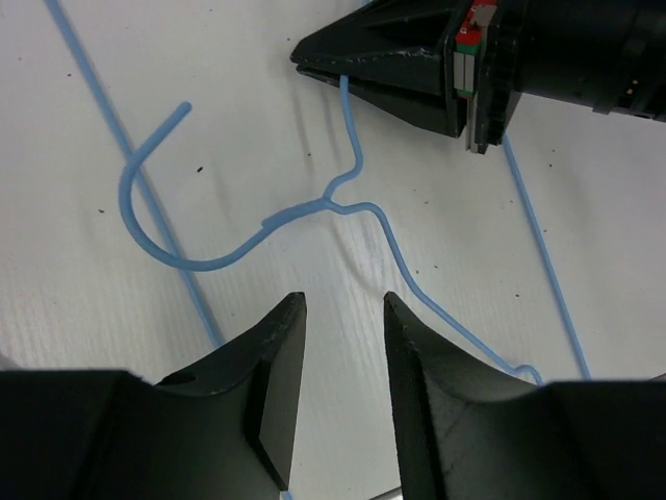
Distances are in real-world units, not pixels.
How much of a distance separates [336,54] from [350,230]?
0.284 ft

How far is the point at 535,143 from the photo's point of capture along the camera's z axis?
25.9cm

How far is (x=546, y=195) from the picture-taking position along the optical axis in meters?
0.260

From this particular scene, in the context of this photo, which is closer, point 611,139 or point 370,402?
point 370,402

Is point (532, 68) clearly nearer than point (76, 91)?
Yes

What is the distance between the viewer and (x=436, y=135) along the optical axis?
239mm

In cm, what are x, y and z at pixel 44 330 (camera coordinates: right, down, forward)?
(-13.0, 3.5, 17.7)

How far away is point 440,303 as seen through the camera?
23.4 cm

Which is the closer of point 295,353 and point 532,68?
point 295,353

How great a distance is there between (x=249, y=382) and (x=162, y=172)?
15.4 centimetres

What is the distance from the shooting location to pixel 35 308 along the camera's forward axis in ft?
0.580

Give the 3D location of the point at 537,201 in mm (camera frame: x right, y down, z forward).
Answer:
(127, -31, 257)

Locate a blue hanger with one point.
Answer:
(313, 207)

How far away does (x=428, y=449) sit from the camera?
0.068 metres

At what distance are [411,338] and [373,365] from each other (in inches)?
5.03

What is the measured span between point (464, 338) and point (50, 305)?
0.694ft

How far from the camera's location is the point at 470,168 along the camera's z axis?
0.802ft

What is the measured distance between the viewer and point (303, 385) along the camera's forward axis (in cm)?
20.8
